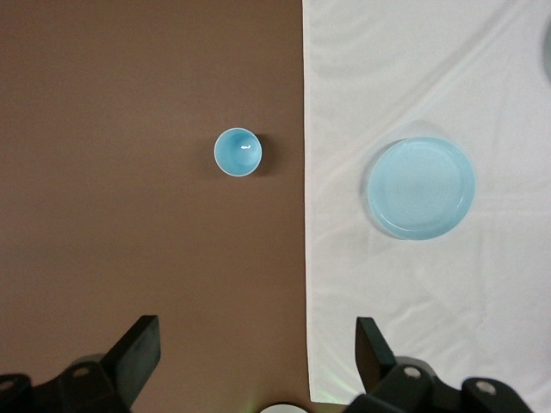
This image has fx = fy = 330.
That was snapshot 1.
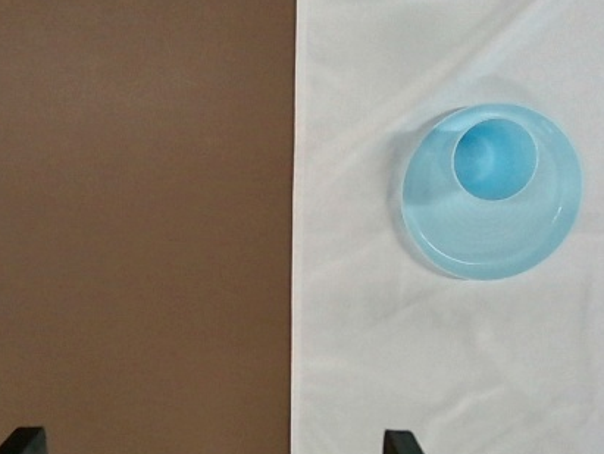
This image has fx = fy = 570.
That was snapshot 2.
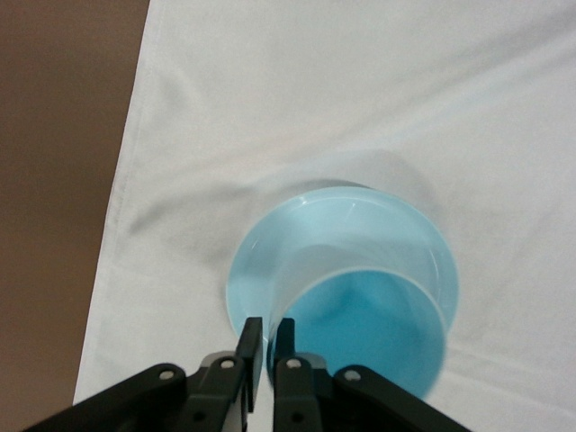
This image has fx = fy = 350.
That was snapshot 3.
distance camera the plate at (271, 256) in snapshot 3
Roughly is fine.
Somewhere near 11 in.
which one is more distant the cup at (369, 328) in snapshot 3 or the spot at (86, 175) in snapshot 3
I'd go with the spot at (86, 175) in snapshot 3.
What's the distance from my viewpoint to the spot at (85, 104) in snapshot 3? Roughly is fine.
Its depth is about 10 in.
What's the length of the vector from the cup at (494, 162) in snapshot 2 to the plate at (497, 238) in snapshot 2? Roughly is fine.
~3 in
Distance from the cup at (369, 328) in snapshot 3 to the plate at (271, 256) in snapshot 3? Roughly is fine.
The distance is about 4 in.
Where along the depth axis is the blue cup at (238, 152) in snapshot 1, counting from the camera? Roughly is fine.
It's about 24 in away.
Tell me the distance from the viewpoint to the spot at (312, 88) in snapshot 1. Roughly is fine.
About 23 in.
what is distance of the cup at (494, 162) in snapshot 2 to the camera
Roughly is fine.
Roughly 24 in.
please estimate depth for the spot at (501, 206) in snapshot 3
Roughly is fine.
Close to 11 in.
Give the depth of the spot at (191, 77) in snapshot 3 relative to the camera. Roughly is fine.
I'd estimate 10 in.
